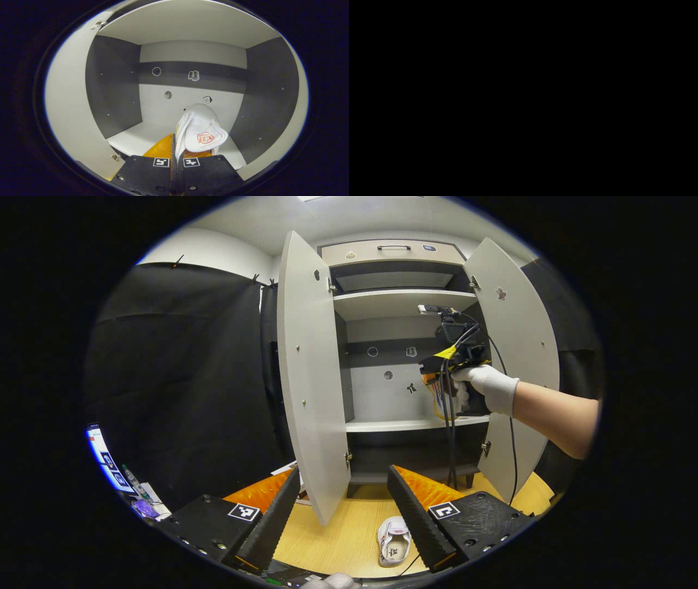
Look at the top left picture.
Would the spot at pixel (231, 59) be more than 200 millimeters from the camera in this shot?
Yes.
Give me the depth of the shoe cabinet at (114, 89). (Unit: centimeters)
27.4
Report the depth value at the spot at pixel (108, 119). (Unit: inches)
9.7
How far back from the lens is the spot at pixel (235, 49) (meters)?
0.260
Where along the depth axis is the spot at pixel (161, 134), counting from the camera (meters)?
0.375
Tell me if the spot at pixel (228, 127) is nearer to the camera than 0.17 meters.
No.
